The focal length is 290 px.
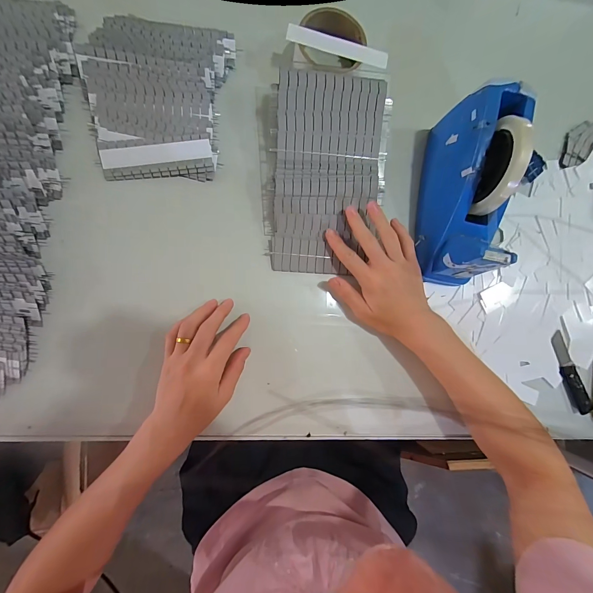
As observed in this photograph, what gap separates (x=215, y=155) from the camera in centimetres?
35.7

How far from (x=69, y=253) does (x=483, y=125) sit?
1.591 feet

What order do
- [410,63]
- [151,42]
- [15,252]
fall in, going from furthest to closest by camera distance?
[410,63], [151,42], [15,252]

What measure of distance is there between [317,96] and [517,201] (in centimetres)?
32.0

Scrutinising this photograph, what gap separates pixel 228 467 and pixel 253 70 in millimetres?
549

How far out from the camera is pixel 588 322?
0.420m

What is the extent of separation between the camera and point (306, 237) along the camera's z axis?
0.366 metres

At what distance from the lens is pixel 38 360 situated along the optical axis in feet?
1.072

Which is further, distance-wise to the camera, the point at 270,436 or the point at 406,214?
the point at 406,214

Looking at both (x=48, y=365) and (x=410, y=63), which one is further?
(x=410, y=63)

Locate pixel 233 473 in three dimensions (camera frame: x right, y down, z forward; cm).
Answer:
(-9.1, 25.7, 42.6)

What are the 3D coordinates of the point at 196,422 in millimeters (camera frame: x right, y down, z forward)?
(-105, 133, 309)

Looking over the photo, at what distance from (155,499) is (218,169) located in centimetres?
132.0

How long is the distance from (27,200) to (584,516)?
0.643 meters

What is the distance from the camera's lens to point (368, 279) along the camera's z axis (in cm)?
34.5

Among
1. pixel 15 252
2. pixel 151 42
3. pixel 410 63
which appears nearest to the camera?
pixel 15 252

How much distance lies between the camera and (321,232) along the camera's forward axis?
0.368 metres

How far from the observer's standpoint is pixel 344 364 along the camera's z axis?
0.376 m

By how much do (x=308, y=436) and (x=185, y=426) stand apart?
0.148 m

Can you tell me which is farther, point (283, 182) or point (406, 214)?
point (406, 214)

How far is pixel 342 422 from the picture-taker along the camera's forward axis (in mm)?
371

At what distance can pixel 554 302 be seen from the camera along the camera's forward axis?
16.38 inches

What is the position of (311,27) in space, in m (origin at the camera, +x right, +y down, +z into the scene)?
(0.019, -0.331, 0.361)
